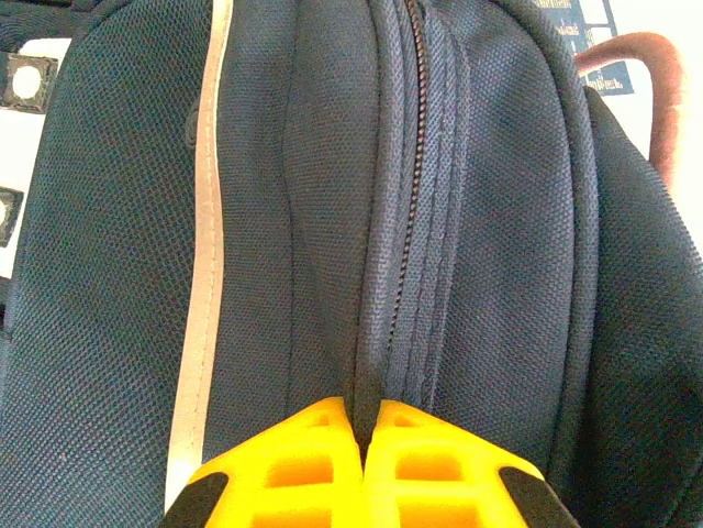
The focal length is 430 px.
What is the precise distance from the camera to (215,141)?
4.57 inches

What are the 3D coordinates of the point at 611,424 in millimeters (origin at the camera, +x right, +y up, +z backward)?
(52, -32, -86)

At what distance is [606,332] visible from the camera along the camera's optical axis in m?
0.09

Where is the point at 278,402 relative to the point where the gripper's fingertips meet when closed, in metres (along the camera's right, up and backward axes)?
(-0.021, -0.001, -0.016)

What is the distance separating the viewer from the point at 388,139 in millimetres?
77

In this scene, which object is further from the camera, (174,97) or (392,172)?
(174,97)

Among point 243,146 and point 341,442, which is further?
point 243,146

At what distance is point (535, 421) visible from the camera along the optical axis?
89 millimetres

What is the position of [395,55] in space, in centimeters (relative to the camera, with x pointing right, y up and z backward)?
(0.8, 3.9, -7.9)

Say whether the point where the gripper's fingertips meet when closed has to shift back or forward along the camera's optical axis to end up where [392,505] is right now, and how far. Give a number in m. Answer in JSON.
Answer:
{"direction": "back", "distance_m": 0.037}

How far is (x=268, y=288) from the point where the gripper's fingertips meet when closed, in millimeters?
41

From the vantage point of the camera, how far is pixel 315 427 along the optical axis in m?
0.08

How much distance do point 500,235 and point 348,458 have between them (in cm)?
5.4

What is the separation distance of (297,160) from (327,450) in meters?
0.06

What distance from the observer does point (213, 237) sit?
116mm

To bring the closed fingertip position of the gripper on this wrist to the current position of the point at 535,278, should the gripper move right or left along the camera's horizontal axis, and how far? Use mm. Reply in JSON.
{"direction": "right", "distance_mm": 36}

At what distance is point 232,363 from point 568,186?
0.09 metres

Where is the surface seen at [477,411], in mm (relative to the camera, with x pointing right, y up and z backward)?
(26, -31, -90)

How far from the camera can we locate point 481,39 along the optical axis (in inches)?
3.73

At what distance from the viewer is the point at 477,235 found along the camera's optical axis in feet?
0.30

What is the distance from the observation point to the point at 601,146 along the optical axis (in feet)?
0.30

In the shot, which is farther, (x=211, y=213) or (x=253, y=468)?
(x=211, y=213)

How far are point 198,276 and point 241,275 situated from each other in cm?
1.3

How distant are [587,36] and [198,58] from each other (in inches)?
17.56
